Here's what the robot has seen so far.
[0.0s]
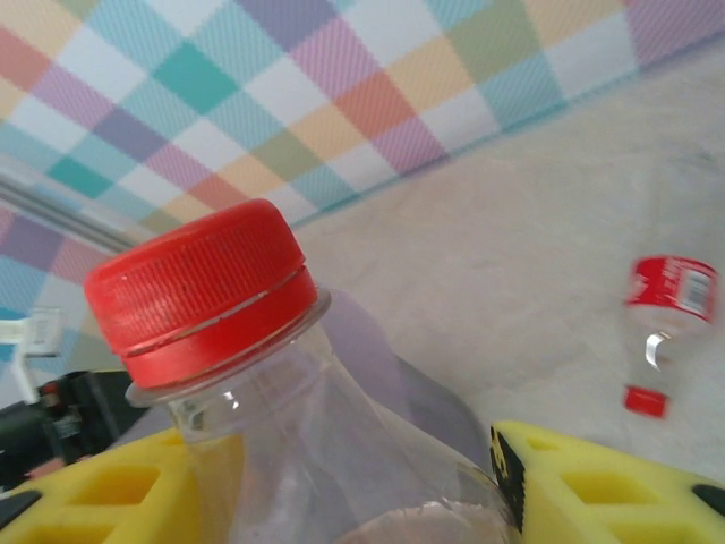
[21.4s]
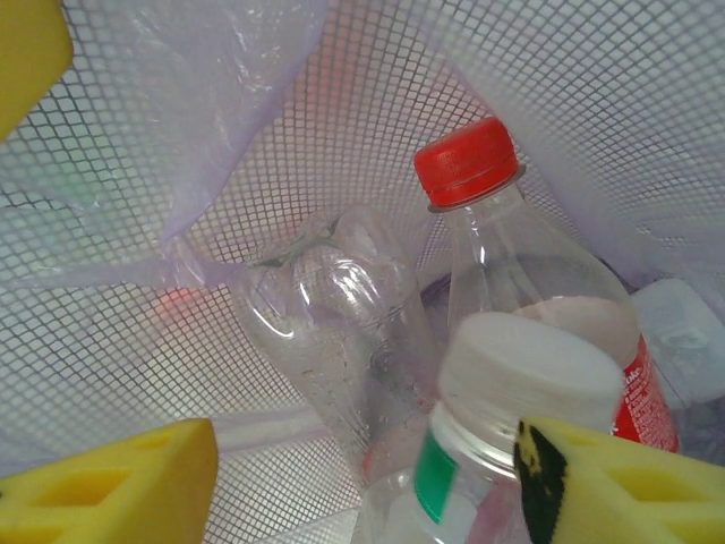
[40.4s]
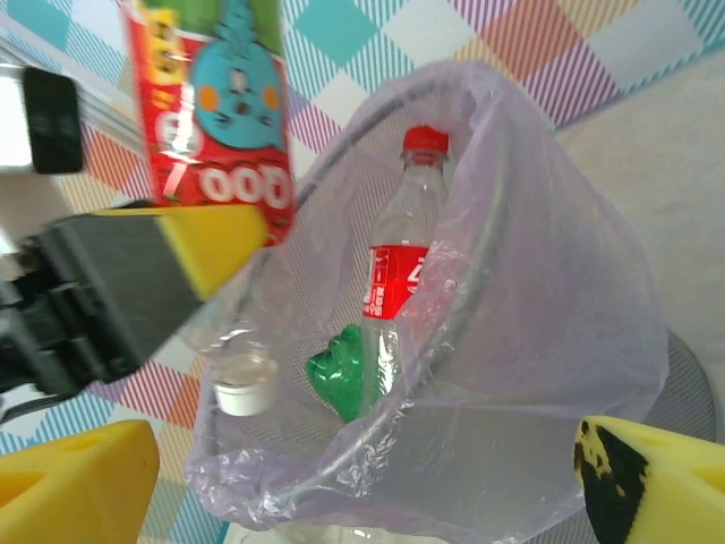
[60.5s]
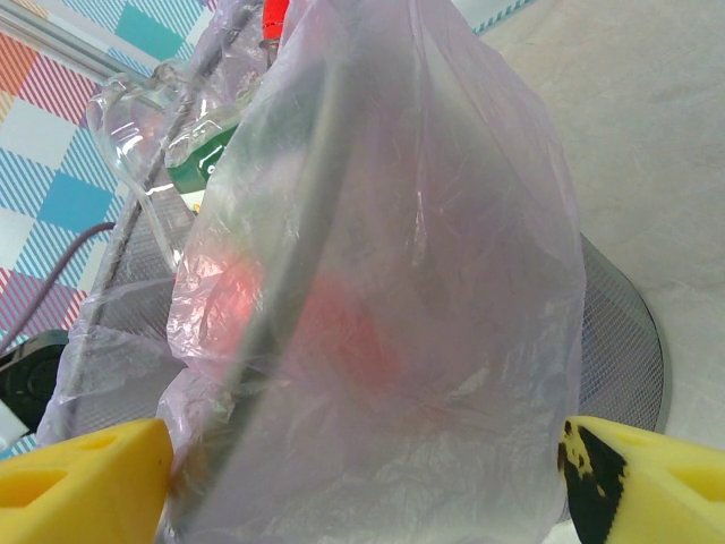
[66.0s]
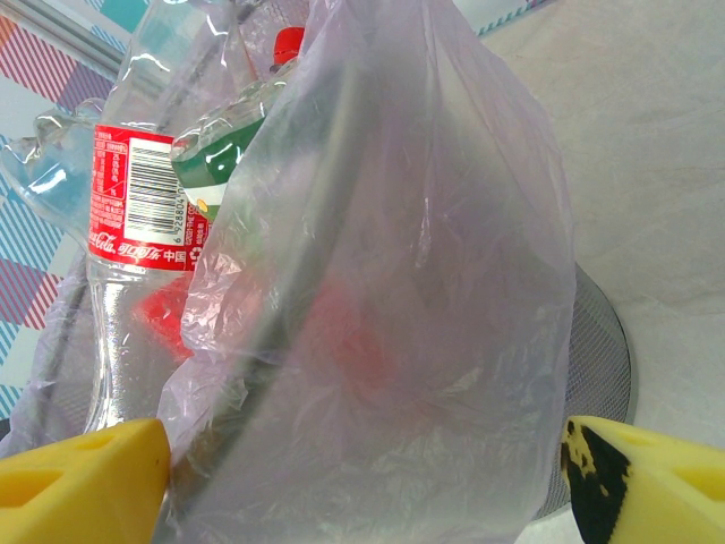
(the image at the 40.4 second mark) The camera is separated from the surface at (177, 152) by 6.5 inches.
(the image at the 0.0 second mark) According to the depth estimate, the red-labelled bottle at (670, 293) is 14.0 inches from the camera.
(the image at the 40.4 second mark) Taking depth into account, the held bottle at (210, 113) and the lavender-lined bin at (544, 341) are 5.7 inches apart.
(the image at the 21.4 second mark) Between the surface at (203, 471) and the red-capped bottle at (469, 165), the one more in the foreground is the surface at (203, 471).
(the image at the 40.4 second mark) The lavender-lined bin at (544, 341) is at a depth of 5.9 inches.
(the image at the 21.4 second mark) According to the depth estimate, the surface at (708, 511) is 2.3 inches from the camera.
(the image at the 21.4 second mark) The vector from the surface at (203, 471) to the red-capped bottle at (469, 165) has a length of 4.3 inches.
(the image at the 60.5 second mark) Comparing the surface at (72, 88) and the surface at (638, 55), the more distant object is the surface at (72, 88).
